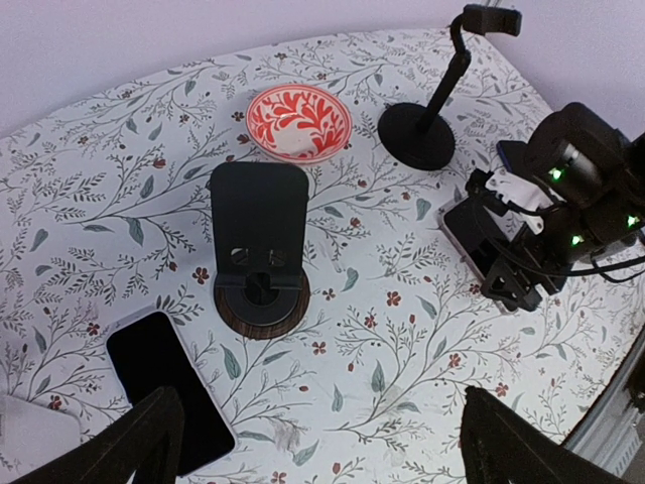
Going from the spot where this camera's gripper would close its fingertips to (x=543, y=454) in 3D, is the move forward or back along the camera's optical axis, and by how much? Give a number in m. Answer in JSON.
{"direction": "back", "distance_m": 0.041}

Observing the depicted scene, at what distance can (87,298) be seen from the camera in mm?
294

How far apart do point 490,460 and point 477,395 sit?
0.066ft

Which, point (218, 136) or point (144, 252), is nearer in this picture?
point (144, 252)

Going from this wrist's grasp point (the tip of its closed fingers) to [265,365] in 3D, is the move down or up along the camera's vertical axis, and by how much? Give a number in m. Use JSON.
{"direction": "down", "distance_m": 0.067}

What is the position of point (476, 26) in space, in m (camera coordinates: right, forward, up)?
(0.141, 0.248, 0.190)

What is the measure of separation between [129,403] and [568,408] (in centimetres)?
50.5

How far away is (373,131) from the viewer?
1.444ft

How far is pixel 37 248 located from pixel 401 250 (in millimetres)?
419

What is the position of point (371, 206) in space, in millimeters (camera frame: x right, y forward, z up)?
(60, 391, 36)

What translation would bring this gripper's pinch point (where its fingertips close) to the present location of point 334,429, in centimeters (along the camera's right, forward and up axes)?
(1.3, 19.3, -12.7)

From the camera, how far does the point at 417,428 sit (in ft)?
0.975

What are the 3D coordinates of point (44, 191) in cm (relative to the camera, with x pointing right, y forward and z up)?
(-34.0, 33.0, 5.7)

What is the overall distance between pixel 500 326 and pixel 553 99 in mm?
550

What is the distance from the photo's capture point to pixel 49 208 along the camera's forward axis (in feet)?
1.062

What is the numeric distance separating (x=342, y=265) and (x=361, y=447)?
7.27 inches

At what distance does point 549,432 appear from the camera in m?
0.307

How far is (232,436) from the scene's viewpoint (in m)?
0.260

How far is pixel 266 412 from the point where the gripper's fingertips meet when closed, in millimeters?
225

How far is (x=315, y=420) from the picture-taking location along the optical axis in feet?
0.945

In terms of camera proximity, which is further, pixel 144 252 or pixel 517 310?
pixel 517 310

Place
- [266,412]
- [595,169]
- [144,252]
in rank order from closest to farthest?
[595,169] → [266,412] → [144,252]

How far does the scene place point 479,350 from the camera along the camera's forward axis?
0.340 meters

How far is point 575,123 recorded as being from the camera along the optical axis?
19.0cm

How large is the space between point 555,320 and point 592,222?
20.1cm

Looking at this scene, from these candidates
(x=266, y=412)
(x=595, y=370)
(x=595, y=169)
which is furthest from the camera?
(x=595, y=370)
